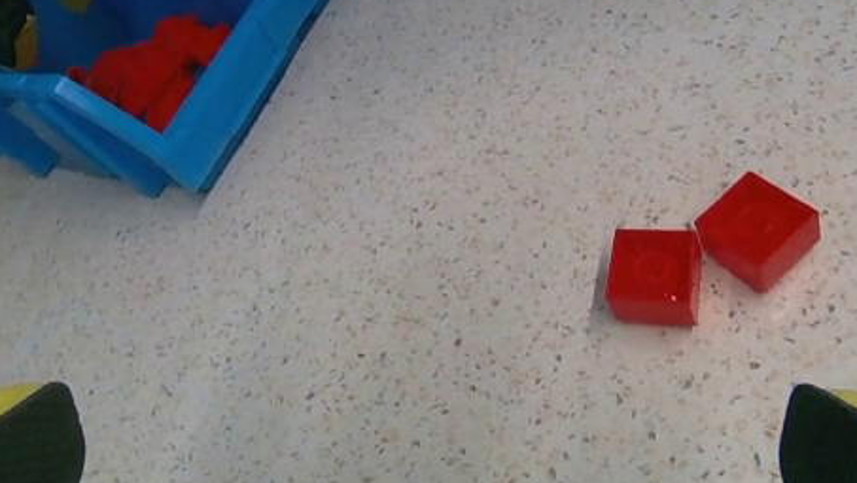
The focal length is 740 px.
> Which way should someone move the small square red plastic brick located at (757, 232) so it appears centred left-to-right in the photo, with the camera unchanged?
left
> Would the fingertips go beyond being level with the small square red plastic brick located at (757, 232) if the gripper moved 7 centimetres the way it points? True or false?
false
